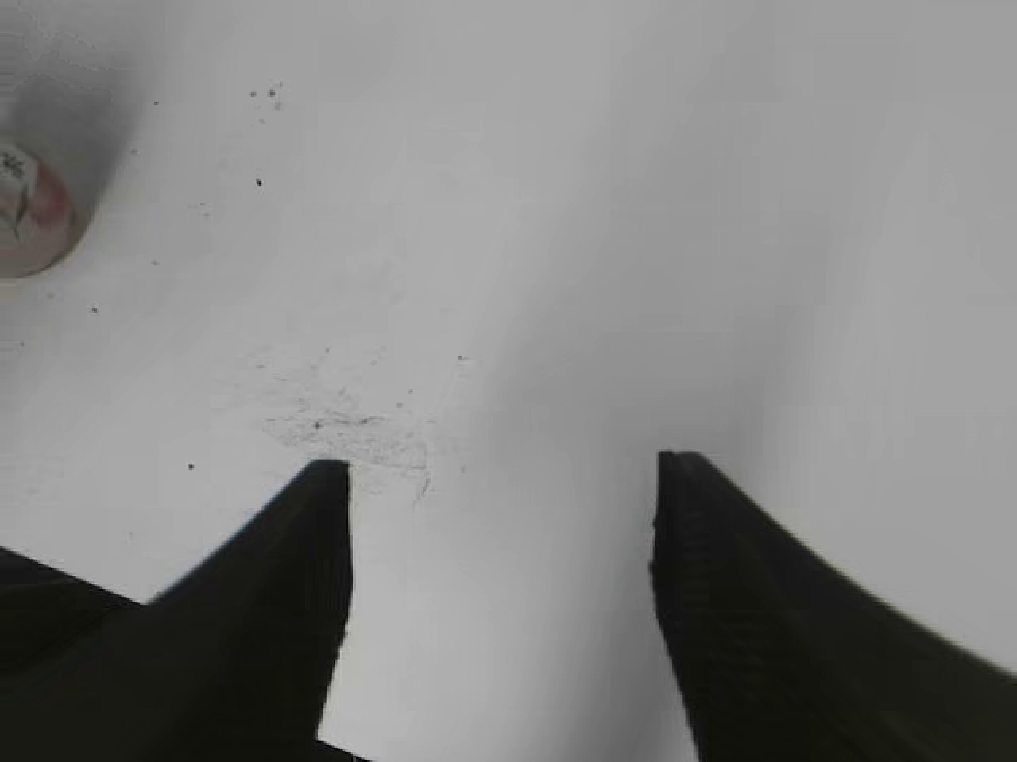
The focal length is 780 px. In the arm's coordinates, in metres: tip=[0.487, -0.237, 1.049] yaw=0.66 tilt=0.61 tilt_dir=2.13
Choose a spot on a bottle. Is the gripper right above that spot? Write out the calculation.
Bottle: pixel (24, 215)
Spot straight below the gripper: (458, 502)
Gap right in the image ≈ -0.197 m
Gap up in the image ≈ 0.131 m
Image right, in the arm's axes = (cos(yaw), sin(yaw)) = (cos(0.66), sin(0.66)) = (0.790, 0.613)
Image up, in the arm's axes = (-sin(yaw), cos(yaw)) = (-0.613, 0.790)
Move = gap right × image right + gap up × image up = -0.197 × (0.790, 0.613) + 0.131 × (-0.613, 0.790) = (-0.236, -0.017) m
New position = tip + move = (0.487, -0.237) + (-0.236, -0.017) = (0.251, -0.254) m
Distance to move = √((-0.236)² + (-0.017)²) = 0.237 m
Lined up (within 0.02 m)? 0.237 ≥ 0.02, so no
